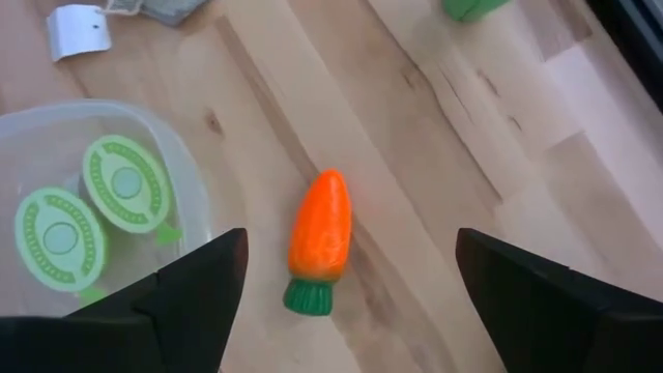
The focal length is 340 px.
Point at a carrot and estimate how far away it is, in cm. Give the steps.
Pixel: (319, 237)
Opposite edges: (310, 315), (328, 170)
Apparent size = sqrt((328 - 310)^2 + (315 - 170)^2) = 146 px
Actual size ≈ 9.8 cm
Depth = focal length * actual size / apparent size = 340 * 9.8 / 146 = 22.8 cm
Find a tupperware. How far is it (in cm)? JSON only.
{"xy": [31, 136], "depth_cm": 21.2}
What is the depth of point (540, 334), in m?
0.073
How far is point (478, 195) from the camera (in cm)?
24.1
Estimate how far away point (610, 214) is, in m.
0.240
